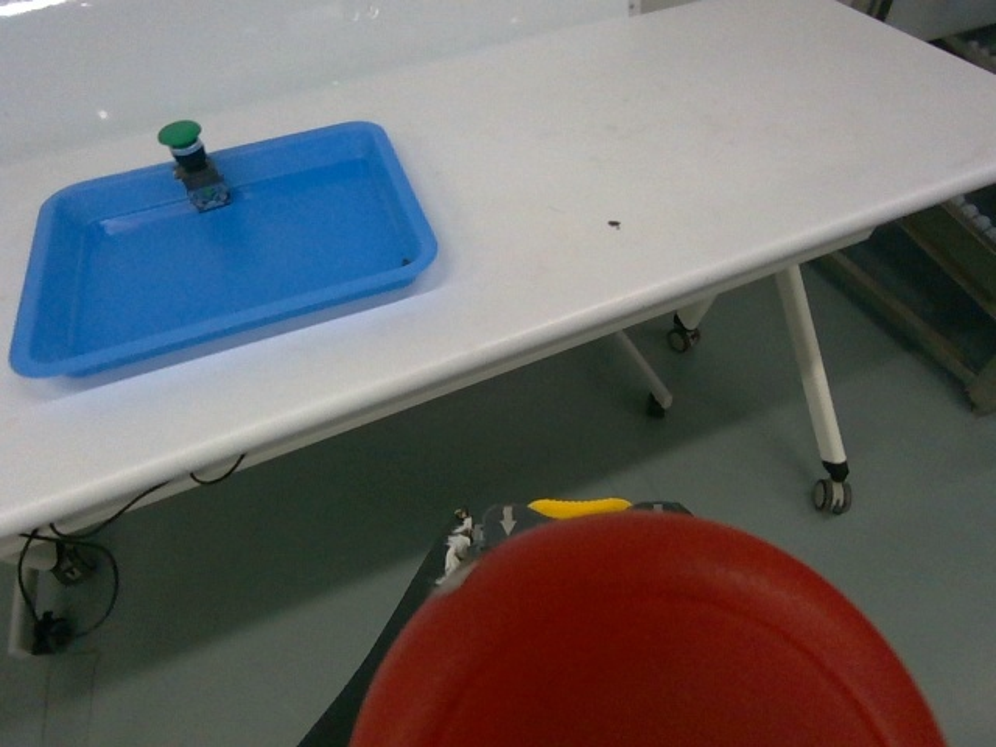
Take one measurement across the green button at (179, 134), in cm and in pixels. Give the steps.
Physical size ≈ 3.4 cm
Opposite edges: (159, 134), (198, 134)
Size in pixels = 198 - 159 = 39 px
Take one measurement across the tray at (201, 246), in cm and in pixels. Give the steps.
Physical size ≈ 32.5 cm
Opposite edges: (22, 296), (409, 189)
Size in pixels = sqrt((409 - 22)^2 + (296 - 189)^2) = 402 px
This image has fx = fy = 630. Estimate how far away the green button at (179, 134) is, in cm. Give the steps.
Depth = focal length * physical size / size in pixels = 630 * 3.4 / 39 = 54.9 cm
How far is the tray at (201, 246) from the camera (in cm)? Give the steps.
Depth = focal length * physical size / size in pixels = 630 * 32.5 / 402 = 50.9 cm
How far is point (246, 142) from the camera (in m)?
0.686
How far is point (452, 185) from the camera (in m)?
0.619
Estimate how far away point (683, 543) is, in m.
0.086
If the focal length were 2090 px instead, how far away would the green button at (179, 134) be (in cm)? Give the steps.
Depth = focal length * physical size / size in pixels = 2090 * 3.4 / 39 = 182.2 cm
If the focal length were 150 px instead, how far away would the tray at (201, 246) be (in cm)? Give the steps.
Depth = focal length * physical size / size in pixels = 150 * 32.5 / 402 = 12.1 cm
